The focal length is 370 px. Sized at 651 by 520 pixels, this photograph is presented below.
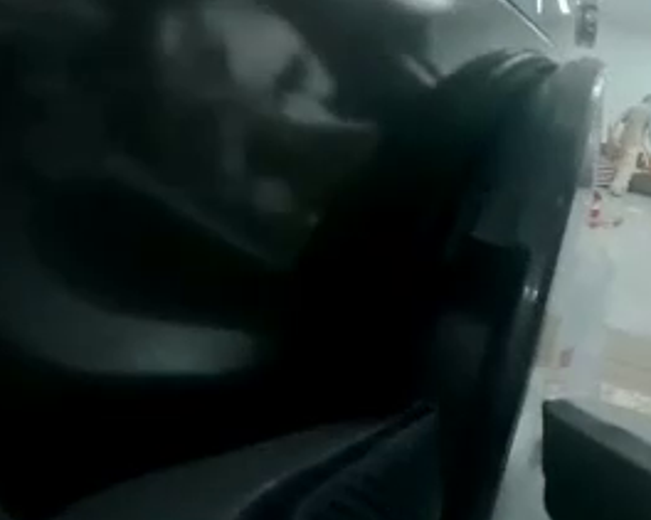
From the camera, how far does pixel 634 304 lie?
167.3 centimetres

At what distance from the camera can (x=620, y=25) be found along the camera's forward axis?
3.544 meters

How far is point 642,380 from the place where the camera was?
934mm

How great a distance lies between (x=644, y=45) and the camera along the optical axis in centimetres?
338.9

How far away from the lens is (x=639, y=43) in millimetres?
3429

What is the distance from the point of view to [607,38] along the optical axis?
374.8 cm
